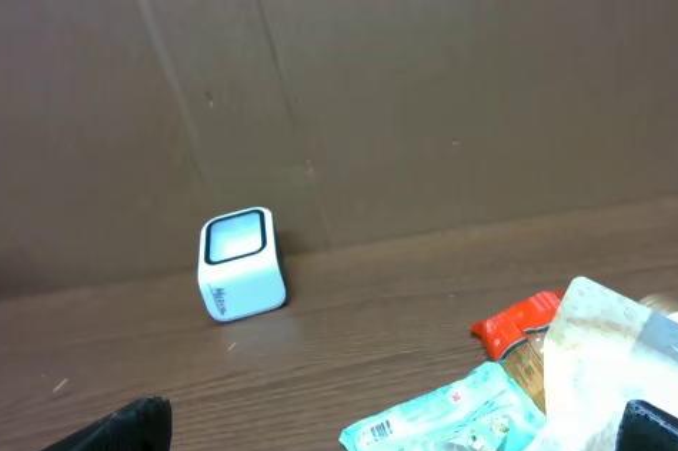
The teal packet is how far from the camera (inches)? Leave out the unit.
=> 11.6
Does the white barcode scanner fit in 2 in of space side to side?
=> no
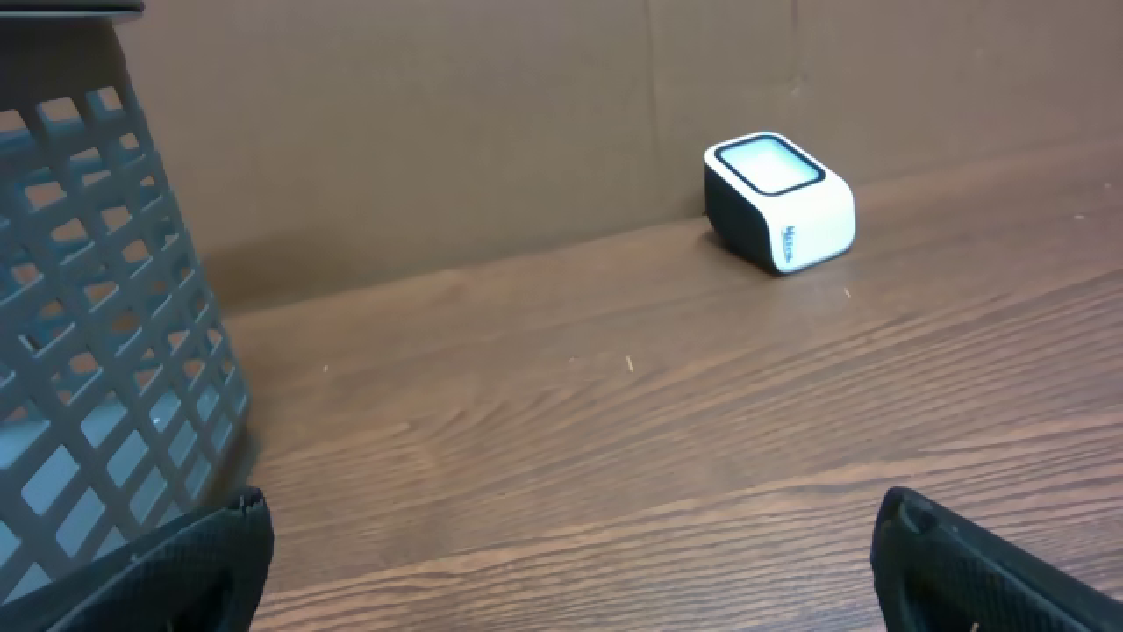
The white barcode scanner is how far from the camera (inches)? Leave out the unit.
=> 18.5
